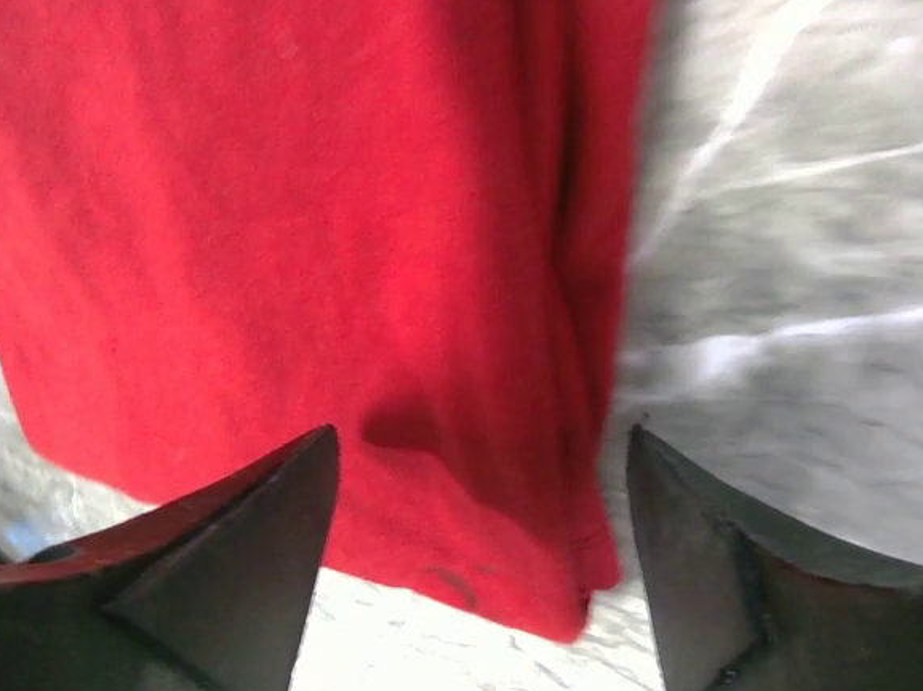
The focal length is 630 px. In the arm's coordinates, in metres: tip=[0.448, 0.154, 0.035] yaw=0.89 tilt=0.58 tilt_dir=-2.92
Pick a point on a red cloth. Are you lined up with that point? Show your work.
Red cloth: at (282, 210)
Where the gripper would land: (479, 441)
Gap right in the picture ≈ -0.050 m
Gap up in the picture ≈ 0.049 m
Picture right, in the arm's axes = (cos(yaw), sin(yaw)) = (cos(0.89), sin(0.89)) = (0.629, 0.777)
Picture up, in the arm's axes = (-sin(yaw), cos(yaw)) = (-0.777, 0.629)
Move = gap right × picture right + gap up × picture up = -0.050 × (0.629, 0.777) + 0.049 × (-0.777, 0.629) = (-0.070, -0.008) m
New position = tip + move = (0.448, 0.154) + (-0.070, -0.008) = (0.378, 0.146) m
Length of the move = √((-0.070)² + (-0.008)²) = 0.070 m
Lined up (within 0.02 m)? 0.070 ≥ 0.02, so no
